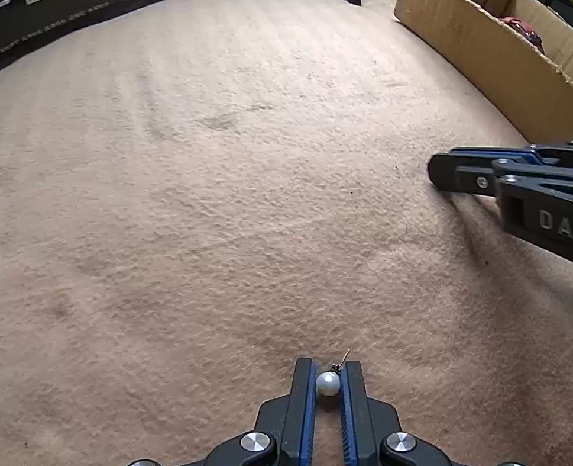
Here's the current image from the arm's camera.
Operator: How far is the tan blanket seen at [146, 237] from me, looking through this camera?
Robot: Approximately 14.5 centimeters.
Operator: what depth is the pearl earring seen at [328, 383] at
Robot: Approximately 11.3 centimeters.
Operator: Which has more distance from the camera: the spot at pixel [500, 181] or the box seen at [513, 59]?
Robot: The box seen at [513, 59].
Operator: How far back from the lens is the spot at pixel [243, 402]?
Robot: Approximately 11.4 centimeters.
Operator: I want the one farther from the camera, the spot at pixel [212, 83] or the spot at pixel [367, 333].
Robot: The spot at pixel [212, 83].
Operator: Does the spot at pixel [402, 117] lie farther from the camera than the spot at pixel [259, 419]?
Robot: Yes.
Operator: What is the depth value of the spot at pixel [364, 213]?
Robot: Approximately 16.0 centimeters.
